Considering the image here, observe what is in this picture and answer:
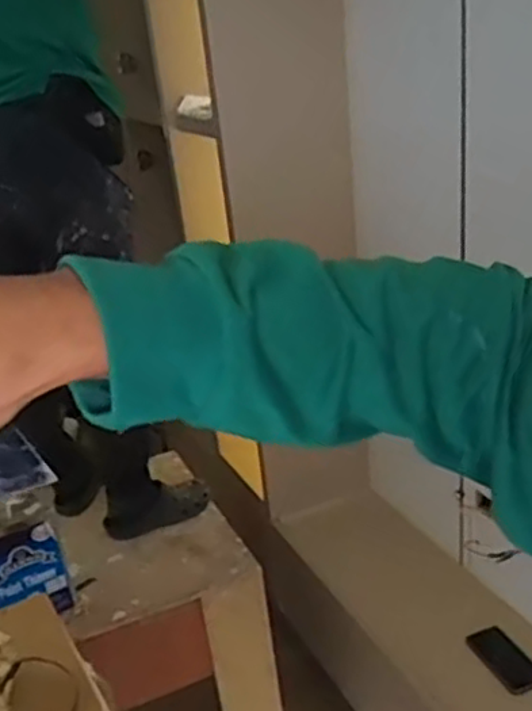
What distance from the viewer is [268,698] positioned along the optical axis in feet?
5.415

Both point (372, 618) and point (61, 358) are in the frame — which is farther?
point (372, 618)

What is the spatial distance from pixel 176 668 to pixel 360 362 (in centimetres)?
138.9

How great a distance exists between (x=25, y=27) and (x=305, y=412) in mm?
1232

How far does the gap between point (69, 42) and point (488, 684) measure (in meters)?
1.373

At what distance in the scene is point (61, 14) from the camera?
4.623ft

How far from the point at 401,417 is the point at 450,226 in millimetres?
1481

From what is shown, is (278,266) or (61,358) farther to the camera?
(278,266)

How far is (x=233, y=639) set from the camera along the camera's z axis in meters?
1.584

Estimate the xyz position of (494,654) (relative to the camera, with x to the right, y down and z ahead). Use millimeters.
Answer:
(438, 574, 1425)

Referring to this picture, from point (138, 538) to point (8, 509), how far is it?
1.159 feet

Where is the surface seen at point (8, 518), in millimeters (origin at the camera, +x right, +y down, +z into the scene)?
(-460, 296, 1407)

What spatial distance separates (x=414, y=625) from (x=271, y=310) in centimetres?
129.1

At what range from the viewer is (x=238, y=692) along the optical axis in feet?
5.367

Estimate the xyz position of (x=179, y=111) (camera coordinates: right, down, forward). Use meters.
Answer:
(-0.188, -0.531, 1.807)

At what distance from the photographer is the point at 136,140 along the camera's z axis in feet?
7.745

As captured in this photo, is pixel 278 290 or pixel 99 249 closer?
pixel 278 290

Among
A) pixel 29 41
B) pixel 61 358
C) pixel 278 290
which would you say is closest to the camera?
pixel 61 358

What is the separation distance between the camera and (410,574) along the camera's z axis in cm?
151.4

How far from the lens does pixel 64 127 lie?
58.02 inches

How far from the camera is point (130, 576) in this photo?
1661 mm

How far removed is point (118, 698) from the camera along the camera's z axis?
1.551m

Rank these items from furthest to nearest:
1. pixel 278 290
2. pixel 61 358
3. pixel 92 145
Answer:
1. pixel 92 145
2. pixel 278 290
3. pixel 61 358
